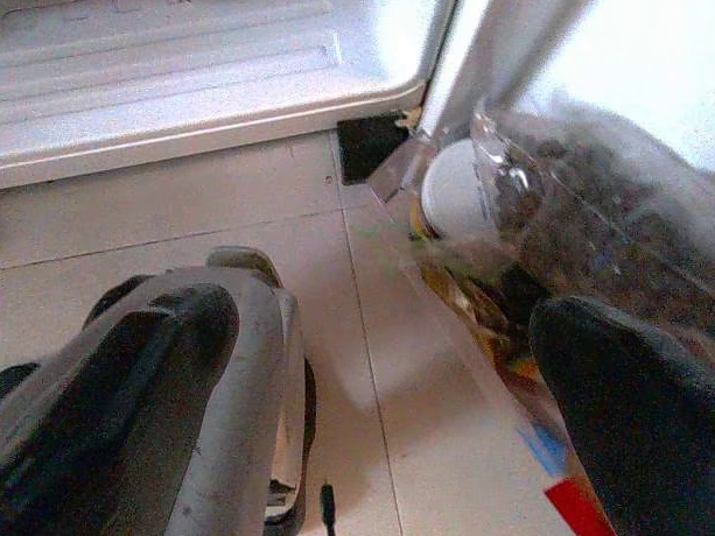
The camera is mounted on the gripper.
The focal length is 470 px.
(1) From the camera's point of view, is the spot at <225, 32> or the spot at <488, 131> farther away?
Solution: the spot at <225, 32>
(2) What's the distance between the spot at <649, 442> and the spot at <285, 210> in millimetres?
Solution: 508 mm
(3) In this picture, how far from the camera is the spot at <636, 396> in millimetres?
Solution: 69 mm
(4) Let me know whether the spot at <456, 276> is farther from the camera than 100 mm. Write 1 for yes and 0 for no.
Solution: 1
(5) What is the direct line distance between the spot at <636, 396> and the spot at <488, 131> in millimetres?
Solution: 235 mm
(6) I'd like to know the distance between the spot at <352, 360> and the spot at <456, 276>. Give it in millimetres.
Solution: 277 mm
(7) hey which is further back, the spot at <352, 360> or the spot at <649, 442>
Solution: the spot at <352, 360>
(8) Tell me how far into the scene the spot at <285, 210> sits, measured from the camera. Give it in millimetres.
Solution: 550 mm
